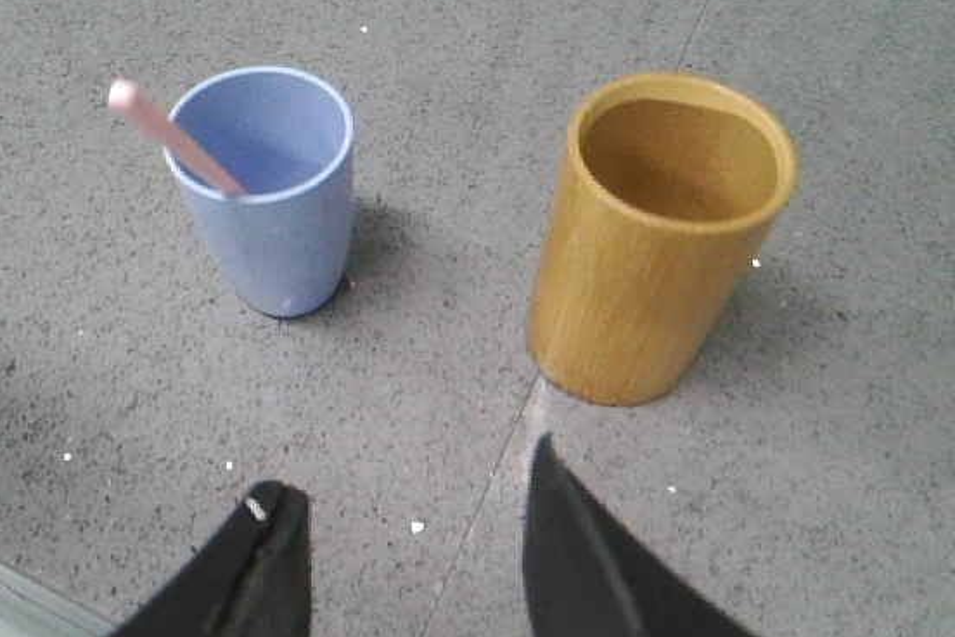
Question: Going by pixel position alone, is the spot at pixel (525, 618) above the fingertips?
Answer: No

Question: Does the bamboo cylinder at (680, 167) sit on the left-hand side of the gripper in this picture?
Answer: No

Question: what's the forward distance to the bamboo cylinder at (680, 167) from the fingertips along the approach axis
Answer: 26.1cm

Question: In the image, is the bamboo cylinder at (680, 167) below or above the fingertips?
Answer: Above

